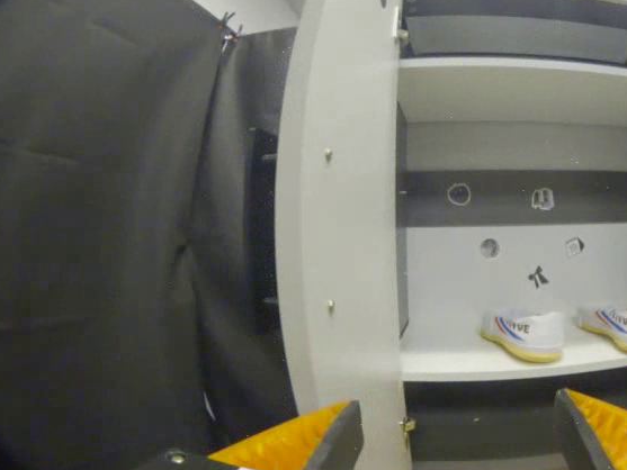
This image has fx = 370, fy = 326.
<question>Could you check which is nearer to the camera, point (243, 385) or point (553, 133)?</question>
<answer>Going with point (553, 133).</answer>
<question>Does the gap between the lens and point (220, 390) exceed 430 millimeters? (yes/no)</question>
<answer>Yes</answer>
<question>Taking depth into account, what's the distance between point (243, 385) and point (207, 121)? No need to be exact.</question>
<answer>roughly 955 millimeters</answer>
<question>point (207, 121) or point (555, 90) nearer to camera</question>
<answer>Going with point (555, 90).</answer>
